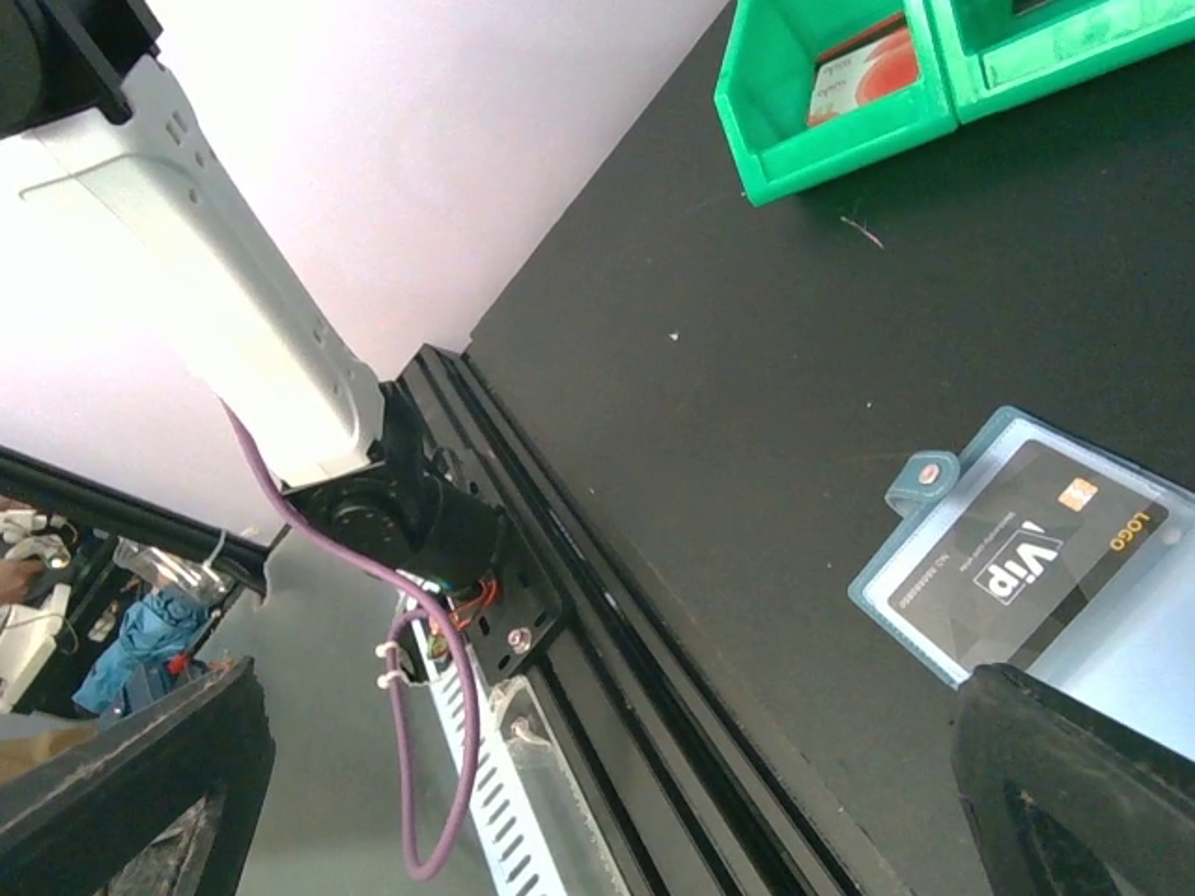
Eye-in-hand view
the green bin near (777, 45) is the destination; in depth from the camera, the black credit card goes farther
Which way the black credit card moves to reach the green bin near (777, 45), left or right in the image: left.
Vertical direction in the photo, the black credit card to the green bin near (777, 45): up.
